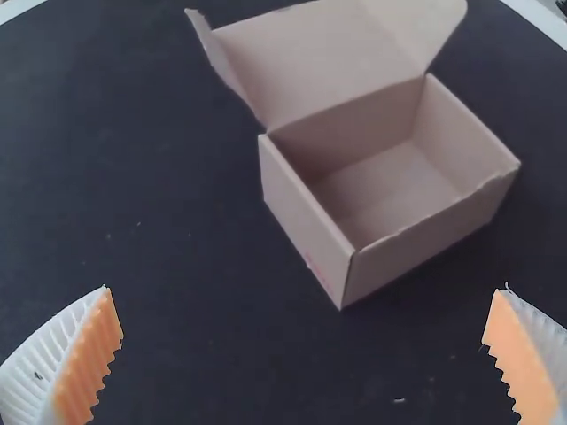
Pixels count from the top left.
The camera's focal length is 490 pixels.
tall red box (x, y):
no tall red box in view
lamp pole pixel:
not visible
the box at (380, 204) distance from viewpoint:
17.6 in
